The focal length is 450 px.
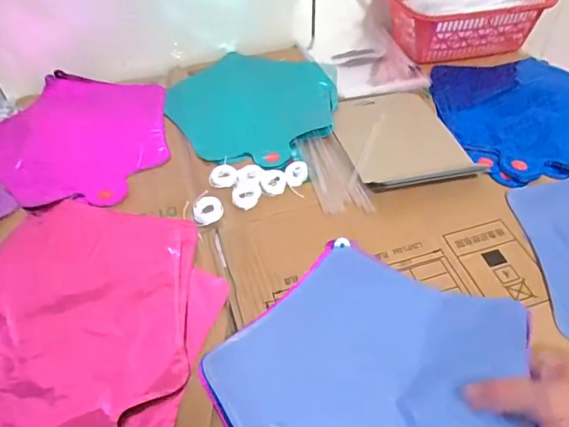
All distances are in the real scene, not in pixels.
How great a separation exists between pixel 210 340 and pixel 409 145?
0.305 m

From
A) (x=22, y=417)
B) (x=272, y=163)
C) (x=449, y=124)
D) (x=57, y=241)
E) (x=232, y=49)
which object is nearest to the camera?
(x=22, y=417)

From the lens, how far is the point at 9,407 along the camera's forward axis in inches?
13.20

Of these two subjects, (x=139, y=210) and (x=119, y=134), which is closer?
(x=139, y=210)

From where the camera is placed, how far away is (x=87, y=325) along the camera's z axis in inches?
14.61

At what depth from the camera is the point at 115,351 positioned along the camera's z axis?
355 millimetres

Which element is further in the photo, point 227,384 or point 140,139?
point 140,139

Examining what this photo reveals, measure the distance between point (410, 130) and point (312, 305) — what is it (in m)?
0.260

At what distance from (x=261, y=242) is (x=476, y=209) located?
0.217m

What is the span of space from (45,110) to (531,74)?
0.675 metres

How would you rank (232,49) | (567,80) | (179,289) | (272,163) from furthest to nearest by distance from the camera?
(232,49) → (567,80) → (272,163) → (179,289)

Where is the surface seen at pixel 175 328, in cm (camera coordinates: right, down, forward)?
(-8.9, 9.4, 37.1)

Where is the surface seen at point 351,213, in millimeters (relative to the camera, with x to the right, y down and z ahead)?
(66, 0, 448)

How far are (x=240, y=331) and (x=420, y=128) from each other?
32.2cm

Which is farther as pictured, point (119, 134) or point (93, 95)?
point (93, 95)

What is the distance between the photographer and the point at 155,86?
63.6cm

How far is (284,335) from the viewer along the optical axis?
366mm

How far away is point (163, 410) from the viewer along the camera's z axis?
32.8 cm

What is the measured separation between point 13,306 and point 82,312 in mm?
64

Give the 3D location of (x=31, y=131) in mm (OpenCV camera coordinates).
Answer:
(-331, -108, 591)

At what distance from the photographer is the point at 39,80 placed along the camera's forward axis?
642mm

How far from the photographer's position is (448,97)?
1.953 ft

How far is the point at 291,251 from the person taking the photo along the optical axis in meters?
0.423
